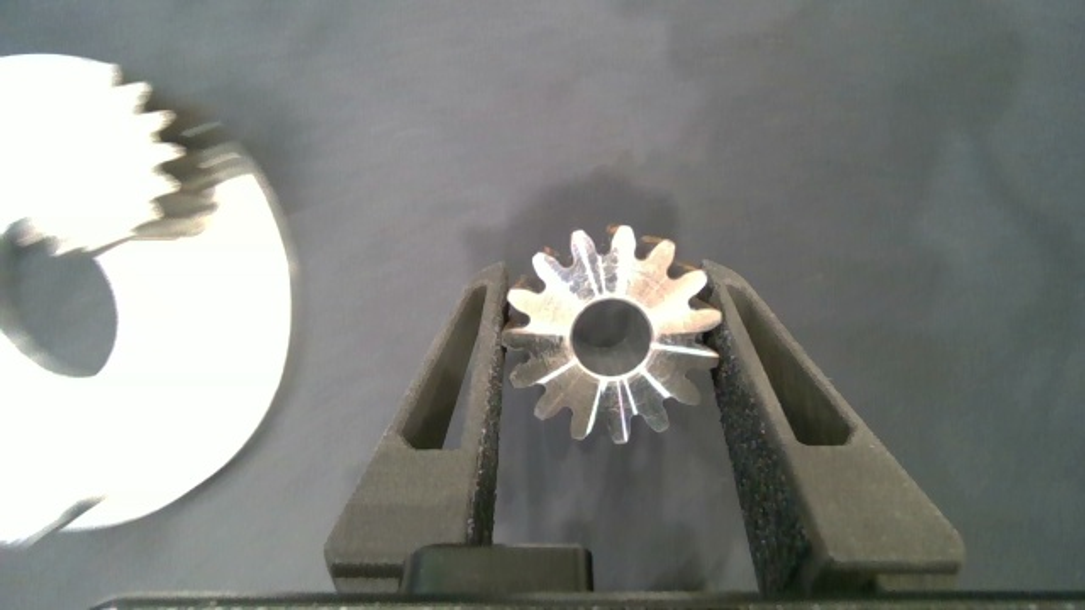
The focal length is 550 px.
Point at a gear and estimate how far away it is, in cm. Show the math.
Position in the image: (638, 321)
Opposite edges: (602, 415), (625, 227)
Size in the image = √((625 − 602)² + (415 − 227)²) = 189 px
Actual size ≈ 3.6 cm
Distance from the camera = focal length × actual size / size in the image = 550 × 3.6 / 189 = 10.5 cm
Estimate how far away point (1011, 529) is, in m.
0.162
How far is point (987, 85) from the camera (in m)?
0.147
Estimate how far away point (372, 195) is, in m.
0.160
